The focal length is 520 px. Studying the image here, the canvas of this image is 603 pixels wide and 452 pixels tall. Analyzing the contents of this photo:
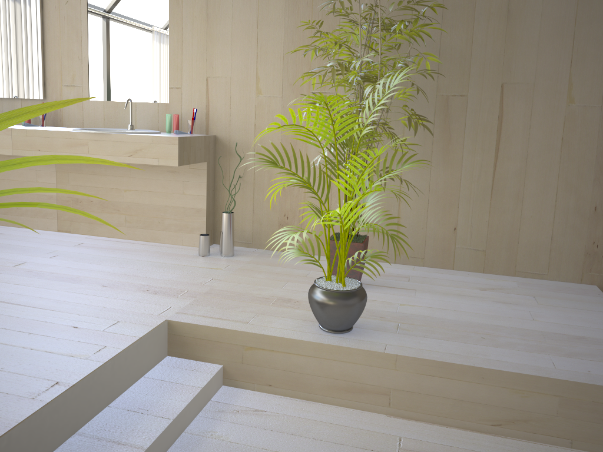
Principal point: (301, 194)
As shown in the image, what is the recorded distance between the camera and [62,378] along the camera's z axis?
178 cm

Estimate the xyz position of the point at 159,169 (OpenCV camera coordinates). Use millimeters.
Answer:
(-979, -177, 3605)

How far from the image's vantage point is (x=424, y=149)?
3.25 metres

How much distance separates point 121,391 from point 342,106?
1.39 metres

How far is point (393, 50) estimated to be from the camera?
323 cm

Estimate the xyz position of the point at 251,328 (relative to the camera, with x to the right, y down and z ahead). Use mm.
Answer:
(-217, 581, 2271)

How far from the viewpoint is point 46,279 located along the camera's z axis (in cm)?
281

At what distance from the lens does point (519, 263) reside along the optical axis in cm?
319

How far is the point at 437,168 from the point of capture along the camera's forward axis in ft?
10.7

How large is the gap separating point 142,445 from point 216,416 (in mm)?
397

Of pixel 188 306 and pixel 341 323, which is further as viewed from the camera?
pixel 188 306

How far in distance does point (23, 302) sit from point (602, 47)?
131 inches

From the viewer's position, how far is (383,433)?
6.52 feet

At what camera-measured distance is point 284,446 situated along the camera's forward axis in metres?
1.89

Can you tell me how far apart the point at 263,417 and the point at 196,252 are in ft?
5.22

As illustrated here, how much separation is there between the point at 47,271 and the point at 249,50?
1843mm

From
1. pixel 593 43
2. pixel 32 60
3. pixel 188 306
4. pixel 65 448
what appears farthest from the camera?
pixel 32 60

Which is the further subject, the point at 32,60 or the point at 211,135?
the point at 32,60

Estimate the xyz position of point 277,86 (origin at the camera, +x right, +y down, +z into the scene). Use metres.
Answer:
(-0.16, -0.72, 3.45)

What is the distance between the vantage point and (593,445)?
192 centimetres

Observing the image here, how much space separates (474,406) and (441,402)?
0.12 m

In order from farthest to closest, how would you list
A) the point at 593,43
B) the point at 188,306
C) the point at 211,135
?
the point at 211,135, the point at 593,43, the point at 188,306

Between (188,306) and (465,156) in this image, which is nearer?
(188,306)
